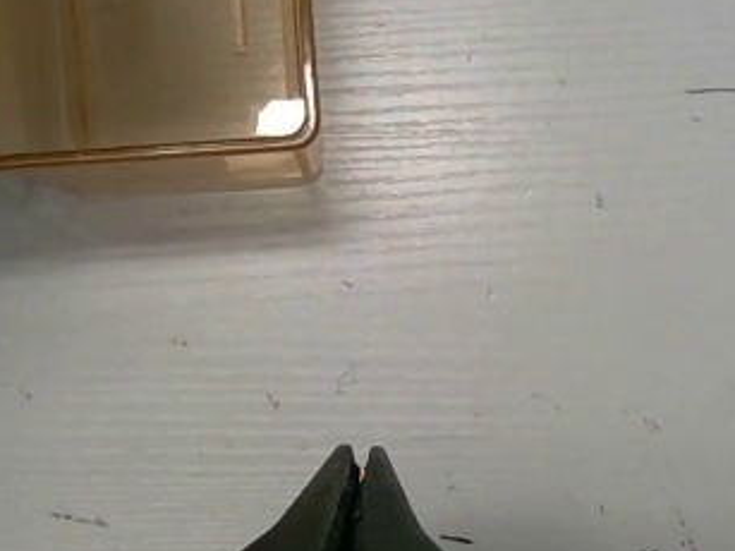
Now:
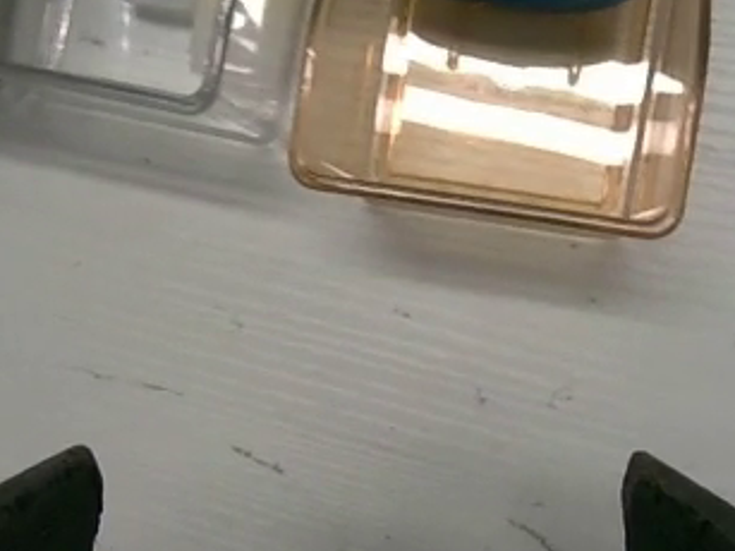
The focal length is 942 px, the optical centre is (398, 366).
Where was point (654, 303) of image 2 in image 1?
[407, 273]
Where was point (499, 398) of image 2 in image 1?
[291, 397]
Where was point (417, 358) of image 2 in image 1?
[205, 380]
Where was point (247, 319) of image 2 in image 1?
[35, 387]
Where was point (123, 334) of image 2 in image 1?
out of view
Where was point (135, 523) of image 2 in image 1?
out of view
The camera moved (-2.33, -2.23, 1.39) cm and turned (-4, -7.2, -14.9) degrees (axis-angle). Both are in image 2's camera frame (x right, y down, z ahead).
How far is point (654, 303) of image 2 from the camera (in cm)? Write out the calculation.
Match in image 1: (407, 273)
Lens distortion: small
Corrected for the turn = (407, 273) rotated by (4, 7.2, 14.9) degrees = (558, 226)
Parallax in x = 558 - 654 = -96 px
Pixels from centre = 558 - 398 = 160 px
Depth = (focal length * move right - pixels from centre * move ahead) / parallax = (942 * (-2.33) - 160 * 1.39) / (-96) = (-2194.86 - 222.4) / (-96) = -2417.26 / (-96) = 25.2 cm
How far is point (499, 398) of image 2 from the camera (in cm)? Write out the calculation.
Match in image 1: (291, 397)
Lens distortion: small
Corrected for the turn = (291, 397) rotated by (4, 7.2, 14.9) degrees = (413, 319)
Parallax in x = 413 - 499 = -86 px
Pixels from centre = 413 - 398 = 15 px
Depth = (focal length * move right - pixels from centre * move ahead) / parallax = (942 * (-2.33) - 15 * 1.39) / (-86) = (-2194.86 - 20.85) / (-86) = -2215.71 / (-86) = 25.8 cm
